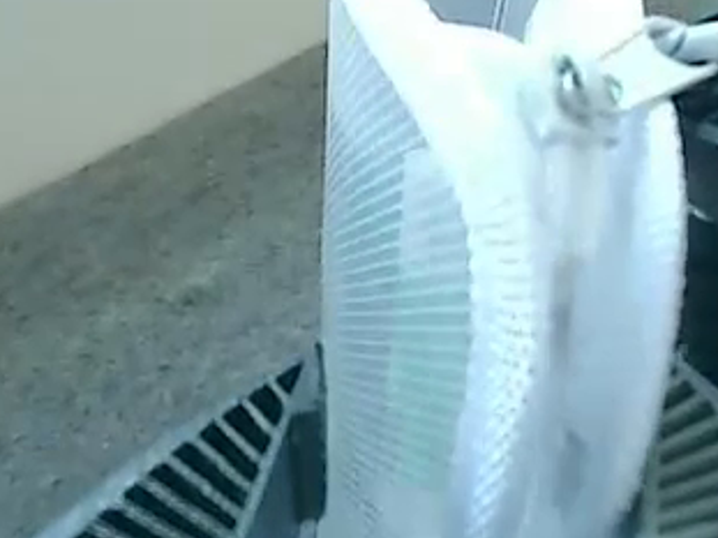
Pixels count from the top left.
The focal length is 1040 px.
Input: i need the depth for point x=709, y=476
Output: 10.5 centimetres
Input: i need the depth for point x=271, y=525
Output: 12.0 centimetres
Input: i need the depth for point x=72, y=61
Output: 48.4 centimetres
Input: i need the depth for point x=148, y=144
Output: 51.2 centimetres
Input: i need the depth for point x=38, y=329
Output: 41.9 centimetres
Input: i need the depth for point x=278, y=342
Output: 38.1 centimetres
